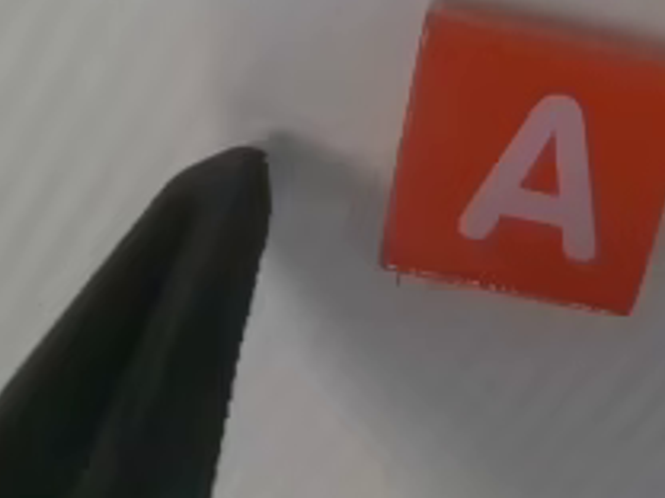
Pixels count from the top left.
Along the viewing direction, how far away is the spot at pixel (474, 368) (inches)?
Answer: Roughly 5.5 in.
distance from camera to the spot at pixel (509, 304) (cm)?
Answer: I'd say 13.5 cm.
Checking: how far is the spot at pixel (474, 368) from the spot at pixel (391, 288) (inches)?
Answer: Looks like 0.6 in.
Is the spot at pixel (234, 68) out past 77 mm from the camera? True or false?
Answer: true
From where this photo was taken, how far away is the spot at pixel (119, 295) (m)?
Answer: 0.104 m from the camera.
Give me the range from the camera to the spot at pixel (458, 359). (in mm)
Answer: Somewhere near 139 mm.
